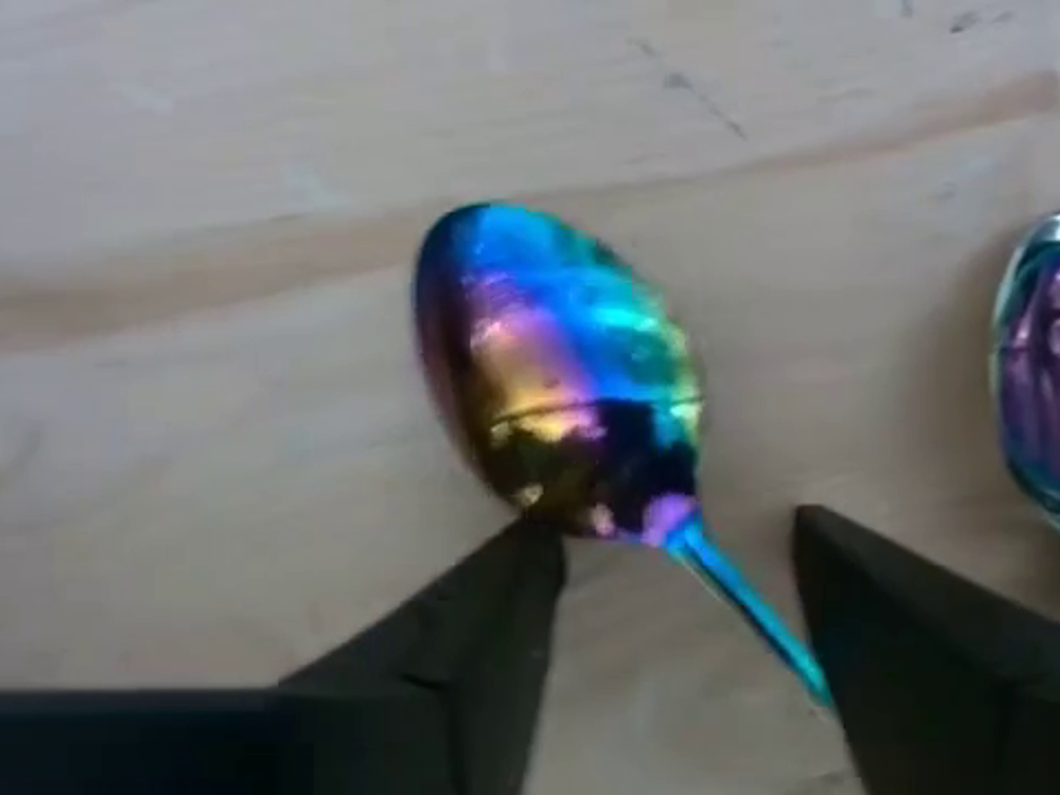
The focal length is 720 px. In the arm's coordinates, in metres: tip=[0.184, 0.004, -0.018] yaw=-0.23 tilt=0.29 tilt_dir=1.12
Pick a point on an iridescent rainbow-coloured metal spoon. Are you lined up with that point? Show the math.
Iridescent rainbow-coloured metal spoon: at (559, 398)
Going straight down, the gripper lands at: (668, 529)
Error right in the image ≈ -0.017 m
Error up in the image ≈ 0.022 m
Image right, in the arm's axes = (cos(yaw), sin(yaw)) = (cos(-0.23), sin(-0.23)) = (0.974, -0.228)
Image up, in the arm's axes = (-sin(yaw), cos(yaw)) = (0.228, 0.974)
Move = error right * image right + error up * image up = -0.017 * (0.974, -0.228) + 0.022 * (0.228, 0.974) = (-0.012, 0.025) m
Goal = tip + move = (0.184, 0.004) + (-0.012, 0.025) = (0.172, 0.029) m
Length of the move = sqrt((-0.012)^2 + 0.025^2) = 0.028 m
Lined up (within 0.02 m)? 0.028 >= 0.02, so no
